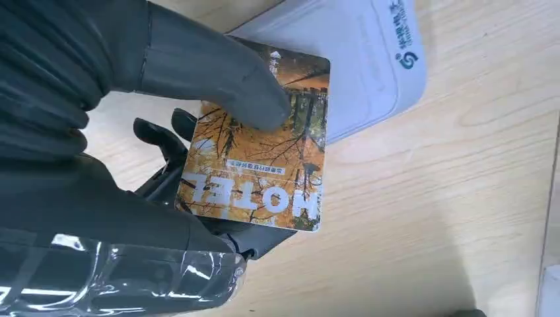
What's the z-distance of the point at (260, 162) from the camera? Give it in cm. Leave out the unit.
11.6
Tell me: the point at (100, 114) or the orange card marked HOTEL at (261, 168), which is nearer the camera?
orange card marked HOTEL at (261, 168)
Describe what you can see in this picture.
A black robotic hand grips an orange card with bare trees and the word HOTEL on it, above a light wooden surface where a pale grey item with a green logo lies.
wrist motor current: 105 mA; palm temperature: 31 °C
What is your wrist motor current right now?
My wrist motor current is 105 mA.
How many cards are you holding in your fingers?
One card
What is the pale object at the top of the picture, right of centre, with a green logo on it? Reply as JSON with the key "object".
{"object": "a pale grey, flat, rounded-corner item with a green logo and lettering"}
